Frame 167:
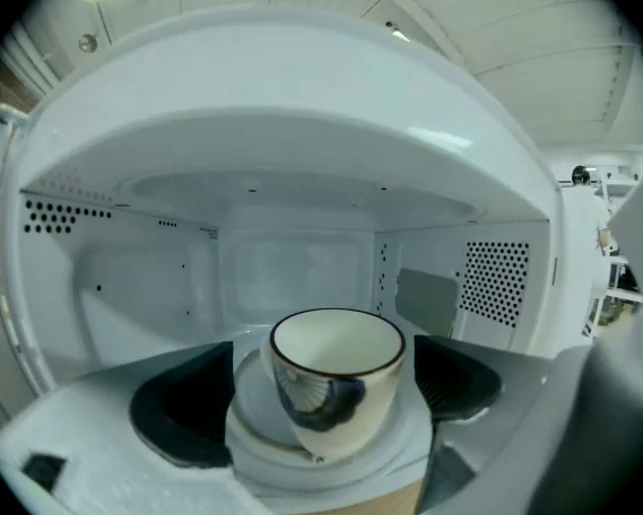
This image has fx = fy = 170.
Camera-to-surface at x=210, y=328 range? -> around 223 millimeters
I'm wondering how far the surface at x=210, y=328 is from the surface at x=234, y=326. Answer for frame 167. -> around 44 millimeters
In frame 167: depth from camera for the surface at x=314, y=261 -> around 295 millimeters
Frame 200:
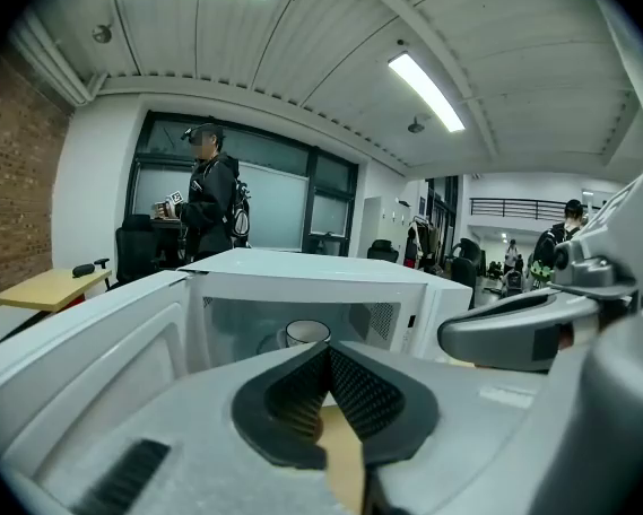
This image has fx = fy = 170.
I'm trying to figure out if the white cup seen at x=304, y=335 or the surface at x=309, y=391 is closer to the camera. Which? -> the surface at x=309, y=391
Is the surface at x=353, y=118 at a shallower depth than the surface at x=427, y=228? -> yep
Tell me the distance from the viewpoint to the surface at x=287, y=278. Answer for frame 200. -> around 198 millimeters
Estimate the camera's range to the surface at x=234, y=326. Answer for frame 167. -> around 260 millimeters
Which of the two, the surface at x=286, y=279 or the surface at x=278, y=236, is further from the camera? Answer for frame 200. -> the surface at x=278, y=236
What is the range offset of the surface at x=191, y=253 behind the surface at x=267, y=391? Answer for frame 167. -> around 51 millimeters
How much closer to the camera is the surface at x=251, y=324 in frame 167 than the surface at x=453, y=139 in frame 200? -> 1667 millimeters
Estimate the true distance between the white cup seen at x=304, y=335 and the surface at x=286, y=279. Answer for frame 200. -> around 136 millimeters
